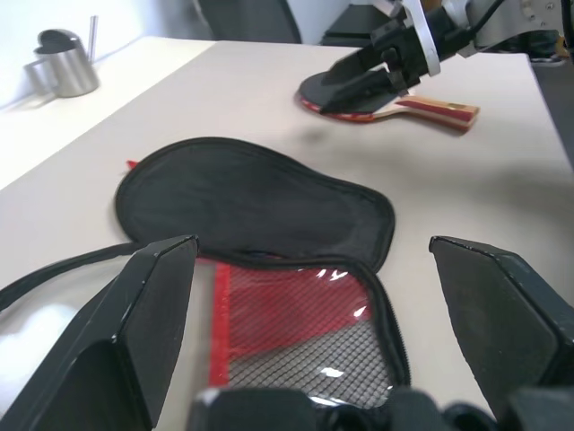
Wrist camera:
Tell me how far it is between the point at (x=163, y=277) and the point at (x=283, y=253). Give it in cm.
Roughly 21.1 cm
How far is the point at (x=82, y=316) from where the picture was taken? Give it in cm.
Roughly 6.3 cm
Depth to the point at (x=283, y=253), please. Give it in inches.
Roughly 11.2 in
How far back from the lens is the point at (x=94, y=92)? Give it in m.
Roughly 0.616 m
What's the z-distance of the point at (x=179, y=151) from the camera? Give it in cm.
Roughly 40.3 cm
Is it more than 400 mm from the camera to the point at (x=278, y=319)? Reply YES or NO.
NO
